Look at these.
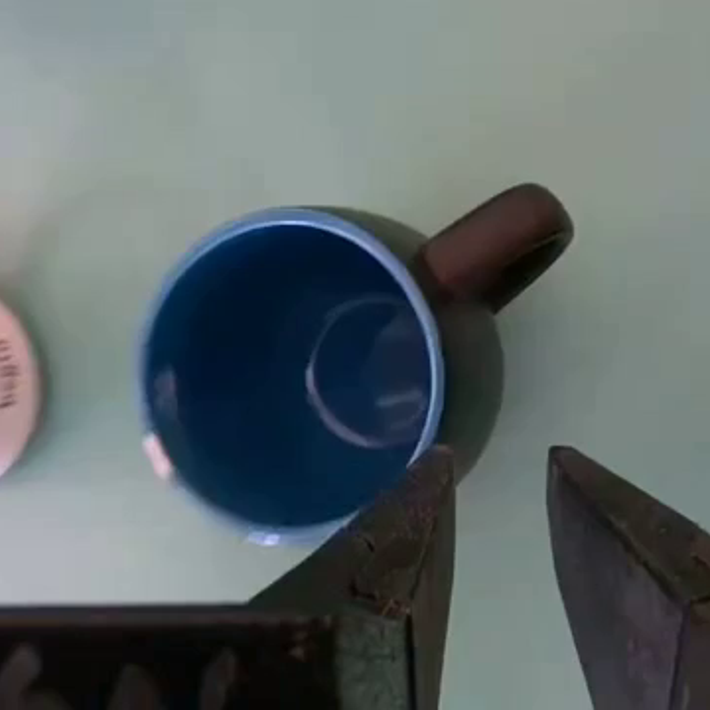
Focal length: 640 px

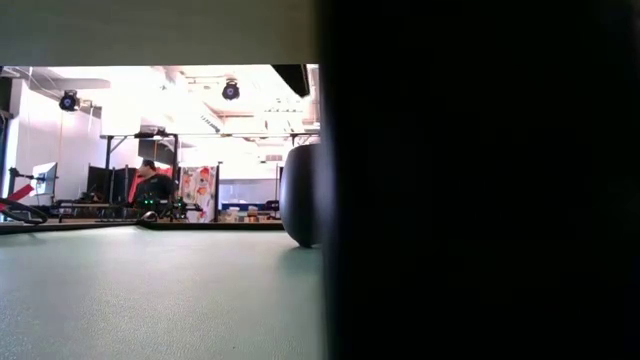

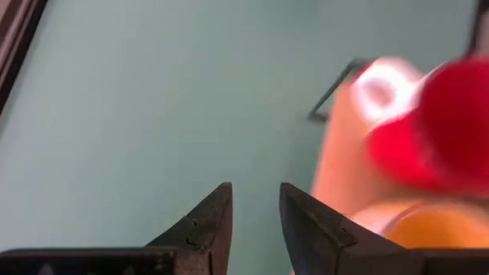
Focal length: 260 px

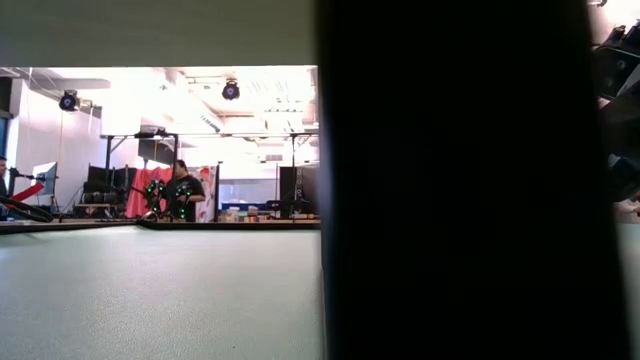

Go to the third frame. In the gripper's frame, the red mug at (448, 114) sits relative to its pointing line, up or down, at 1.9 centimetres up.
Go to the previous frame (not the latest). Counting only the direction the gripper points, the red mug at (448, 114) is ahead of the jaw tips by 6.8 centimetres.
